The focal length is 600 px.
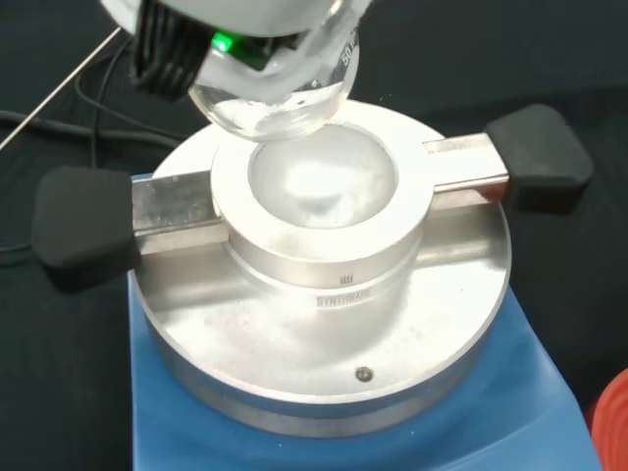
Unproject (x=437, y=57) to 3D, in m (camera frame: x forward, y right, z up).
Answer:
(0.444, 0.089, 0.132)

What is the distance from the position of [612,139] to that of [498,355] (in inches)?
9.05

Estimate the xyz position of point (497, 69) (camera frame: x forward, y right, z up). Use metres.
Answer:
(0.436, 0.130, 0.121)

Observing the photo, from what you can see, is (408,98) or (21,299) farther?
(408,98)

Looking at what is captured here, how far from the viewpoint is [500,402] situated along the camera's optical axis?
0.724 feet

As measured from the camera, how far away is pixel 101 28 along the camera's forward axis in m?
0.454

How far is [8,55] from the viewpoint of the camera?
1.417 ft

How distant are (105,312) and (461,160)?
19.6 cm

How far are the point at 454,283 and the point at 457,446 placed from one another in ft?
0.187

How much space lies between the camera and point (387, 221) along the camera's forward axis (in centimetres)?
19.6

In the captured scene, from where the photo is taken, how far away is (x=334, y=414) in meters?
0.196

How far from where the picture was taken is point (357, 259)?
0.613ft

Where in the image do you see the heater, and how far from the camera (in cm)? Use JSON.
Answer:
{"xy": [324, 432], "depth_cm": 20.5}

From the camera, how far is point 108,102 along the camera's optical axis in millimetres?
403

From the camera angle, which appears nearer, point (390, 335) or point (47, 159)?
point (390, 335)

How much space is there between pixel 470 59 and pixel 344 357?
0.318 metres

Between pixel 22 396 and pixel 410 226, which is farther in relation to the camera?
pixel 22 396

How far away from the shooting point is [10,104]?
1.316 ft
